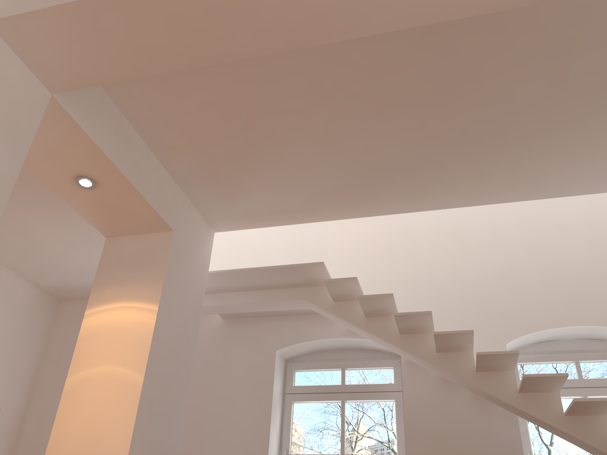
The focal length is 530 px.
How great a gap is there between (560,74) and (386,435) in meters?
5.14

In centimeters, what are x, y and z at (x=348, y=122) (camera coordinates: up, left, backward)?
(73, -31, -367)

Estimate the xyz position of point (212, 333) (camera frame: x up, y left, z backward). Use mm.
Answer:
(-1187, 1015, -5866)

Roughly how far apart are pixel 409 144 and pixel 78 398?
9.73 ft

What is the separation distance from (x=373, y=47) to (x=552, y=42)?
102cm

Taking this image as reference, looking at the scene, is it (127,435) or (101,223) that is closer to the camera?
(127,435)

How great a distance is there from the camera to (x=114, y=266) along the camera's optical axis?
4.23 metres

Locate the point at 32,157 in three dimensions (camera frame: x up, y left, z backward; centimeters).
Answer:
(47, 181, -352)

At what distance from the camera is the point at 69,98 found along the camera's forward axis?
124 inches

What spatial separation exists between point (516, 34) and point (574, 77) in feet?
1.79

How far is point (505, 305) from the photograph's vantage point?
204 inches

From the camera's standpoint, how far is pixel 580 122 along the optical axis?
356cm

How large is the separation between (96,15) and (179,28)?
0.39m

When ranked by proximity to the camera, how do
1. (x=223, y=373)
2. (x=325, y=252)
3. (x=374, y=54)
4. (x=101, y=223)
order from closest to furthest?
(x=374, y=54) → (x=101, y=223) → (x=223, y=373) → (x=325, y=252)

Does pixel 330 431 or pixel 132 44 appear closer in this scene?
pixel 132 44

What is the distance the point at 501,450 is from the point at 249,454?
2.32 metres

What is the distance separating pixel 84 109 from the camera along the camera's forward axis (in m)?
3.29

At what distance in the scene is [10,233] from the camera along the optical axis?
5.23 metres

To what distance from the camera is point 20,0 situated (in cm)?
262

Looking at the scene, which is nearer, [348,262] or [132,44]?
[132,44]

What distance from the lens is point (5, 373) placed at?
5.75 m

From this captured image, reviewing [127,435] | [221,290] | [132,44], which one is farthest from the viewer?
[221,290]

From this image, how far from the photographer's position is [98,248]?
17.8 feet
